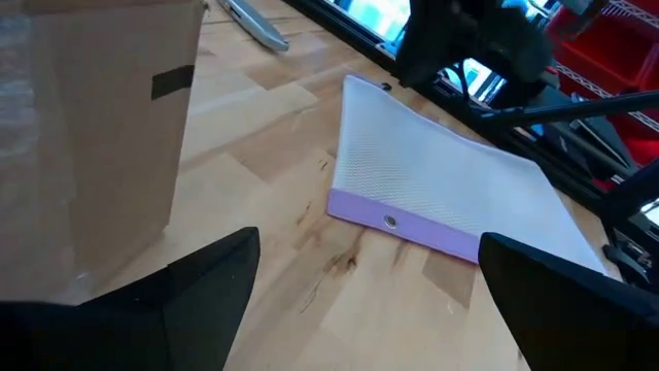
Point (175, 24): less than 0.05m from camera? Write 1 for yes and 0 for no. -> 0
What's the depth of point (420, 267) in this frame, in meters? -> 0.262m.
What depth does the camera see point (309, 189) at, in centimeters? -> 27.0cm.
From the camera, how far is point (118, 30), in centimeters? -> 8.8cm.
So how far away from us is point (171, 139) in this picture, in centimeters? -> 14.1cm.
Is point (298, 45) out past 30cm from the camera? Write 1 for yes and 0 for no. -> 1
